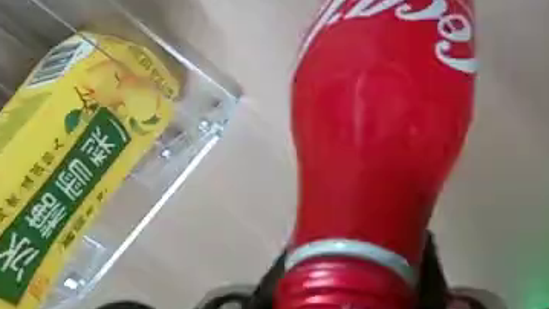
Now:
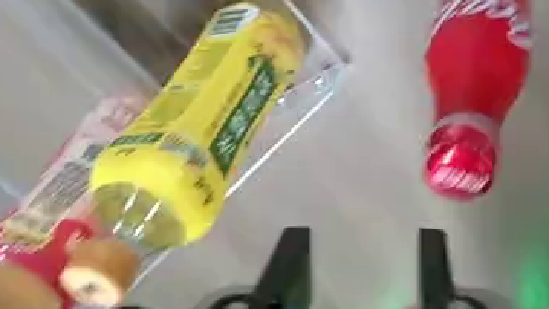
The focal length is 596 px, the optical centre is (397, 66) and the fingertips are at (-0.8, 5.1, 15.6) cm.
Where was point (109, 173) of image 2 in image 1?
out of view
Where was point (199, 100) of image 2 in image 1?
out of view
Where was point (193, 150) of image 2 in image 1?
out of view
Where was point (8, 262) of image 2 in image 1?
out of view
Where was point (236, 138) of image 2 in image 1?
[41, 238]
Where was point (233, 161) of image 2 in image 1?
[35, 273]
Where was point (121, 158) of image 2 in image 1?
out of view
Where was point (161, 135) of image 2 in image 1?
out of view
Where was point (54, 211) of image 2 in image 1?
out of view
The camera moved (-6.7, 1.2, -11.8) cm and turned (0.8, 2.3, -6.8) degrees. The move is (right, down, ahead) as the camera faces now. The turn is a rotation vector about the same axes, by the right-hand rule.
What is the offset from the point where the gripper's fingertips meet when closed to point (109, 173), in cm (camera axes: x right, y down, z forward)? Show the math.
Match in image 1: out of view, so can't triangulate
Depth ≈ 30.0 cm
Right of the camera = (x − centre x) × depth ÷ focal length = (109 − 397) × 30.0 ÷ 596 = -14.5 cm
Down from the camera = (y − centre y) × depth ÷ focal length = (173 − 66) × 30.0 ÷ 596 = 5.4 cm
From the fingertips = (right, down, depth) − fingertips = (-14.5, 5.4, 30.0) − (-0.8, 5.1, 15.6) = (-13.7, 0.3, 14.4) cm
Between the fingers? no
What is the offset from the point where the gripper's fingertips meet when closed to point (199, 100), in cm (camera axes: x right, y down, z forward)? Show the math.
Match in image 1: out of view, so can't triangulate
Depth ≈ 34.1 cm
Right of the camera = (x − centre x) × depth ÷ focal length = (199 − 397) × 34.1 ÷ 596 = -11.3 cm
Down from the camera = (y − centre y) × depth ÷ focal length = (100 − 66) × 34.1 ÷ 596 = 1.9 cm
From the fingertips = (right, down, depth) − fingertips = (-11.3, 1.9, 34.1) − (-0.8, 5.1, 15.6) = (-10.5, -3.2, 18.5) cm
Between the fingers? no
